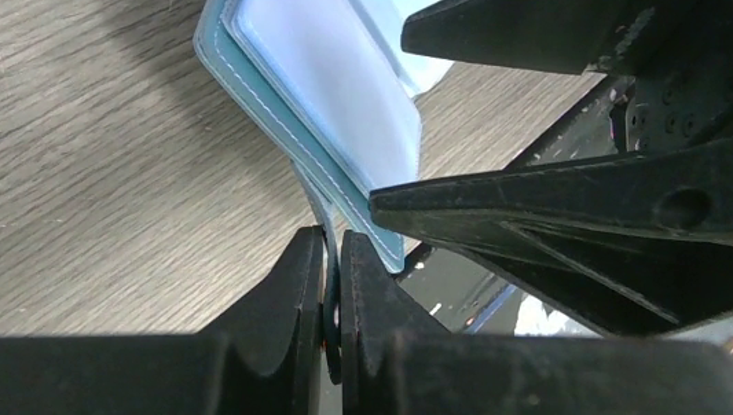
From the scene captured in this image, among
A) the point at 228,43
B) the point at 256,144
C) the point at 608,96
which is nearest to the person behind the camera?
the point at 228,43

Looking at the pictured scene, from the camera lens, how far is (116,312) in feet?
0.594

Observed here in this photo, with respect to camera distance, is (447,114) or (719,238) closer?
(719,238)

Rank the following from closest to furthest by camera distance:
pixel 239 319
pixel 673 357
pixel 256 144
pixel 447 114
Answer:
pixel 673 357
pixel 239 319
pixel 256 144
pixel 447 114

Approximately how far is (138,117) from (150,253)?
0.141 feet

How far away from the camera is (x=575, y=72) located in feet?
0.635

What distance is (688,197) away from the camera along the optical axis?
11.2 centimetres

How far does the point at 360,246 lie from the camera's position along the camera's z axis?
12.7cm

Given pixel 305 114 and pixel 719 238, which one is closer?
pixel 719 238

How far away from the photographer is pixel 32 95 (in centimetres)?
14.8

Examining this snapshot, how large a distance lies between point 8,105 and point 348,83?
0.093 metres

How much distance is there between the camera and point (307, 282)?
0.106 metres

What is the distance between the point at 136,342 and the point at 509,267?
14.1 centimetres

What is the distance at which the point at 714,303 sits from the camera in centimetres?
13.5

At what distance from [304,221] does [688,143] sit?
12.9 centimetres

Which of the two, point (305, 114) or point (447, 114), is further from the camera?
point (447, 114)

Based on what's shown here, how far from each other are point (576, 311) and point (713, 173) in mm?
65

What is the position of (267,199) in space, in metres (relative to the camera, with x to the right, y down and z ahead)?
(-0.035, -0.003, 0.210)

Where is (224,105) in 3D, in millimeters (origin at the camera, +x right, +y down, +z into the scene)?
(-46, -33, 188)

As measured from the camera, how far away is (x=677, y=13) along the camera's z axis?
0.166 meters

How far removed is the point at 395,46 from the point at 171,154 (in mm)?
89

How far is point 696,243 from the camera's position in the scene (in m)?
0.142

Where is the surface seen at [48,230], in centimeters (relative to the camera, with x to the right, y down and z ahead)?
(-8.8, 0.6, 16.0)
